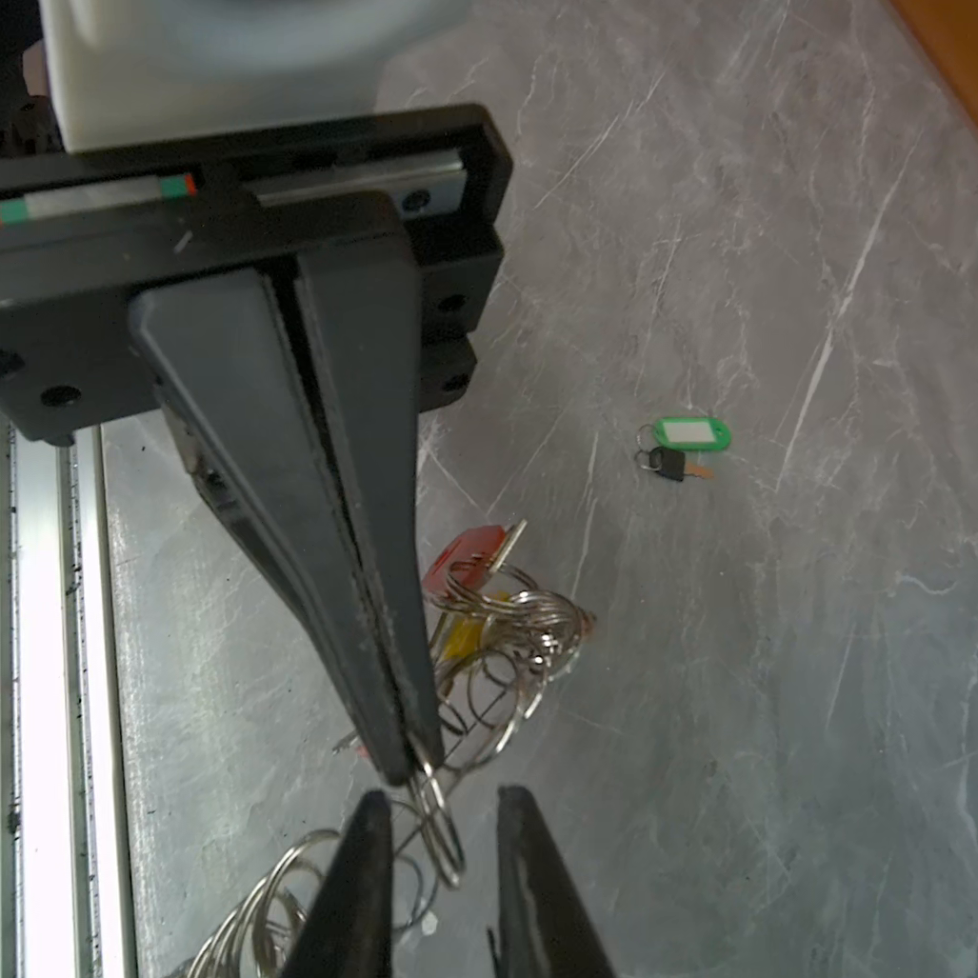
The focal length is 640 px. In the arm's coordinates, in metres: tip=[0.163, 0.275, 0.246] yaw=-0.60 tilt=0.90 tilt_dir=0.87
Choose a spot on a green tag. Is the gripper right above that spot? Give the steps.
Green tag: at (698, 434)
Going straight down, the gripper lands at: (379, 779)
Error right in the image: about 0.190 m
Error up in the image: about 0.179 m
Image right, in the arm's axes = (cos(yaw), sin(yaw)) = (cos(-0.60), sin(-0.60)) = (0.825, -0.565)
Image up, in the arm's axes = (-sin(yaw), cos(yaw)) = (0.565, 0.825)
Move = error right * image right + error up * image up = 0.190 * (0.825, -0.565) + 0.179 * (0.565, 0.825) = (0.258, 0.040) m
Goal = tip + move = (0.163, 0.275) + (0.258, 0.040) = (0.421, 0.315) m
Length of the move = sqrt(0.258^2 + 0.040^2) = 0.261 m
Lined up (within 0.02 m)? 0.261 >= 0.02, so no
